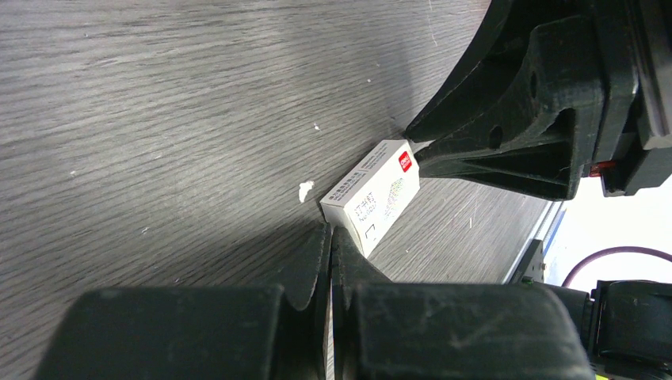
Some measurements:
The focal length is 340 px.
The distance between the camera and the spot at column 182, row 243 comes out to 4.3 inches.
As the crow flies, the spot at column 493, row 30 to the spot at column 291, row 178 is 3.7 inches.
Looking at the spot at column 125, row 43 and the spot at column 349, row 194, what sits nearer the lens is the spot at column 125, row 43.
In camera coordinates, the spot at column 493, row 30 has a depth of 4.7 inches.
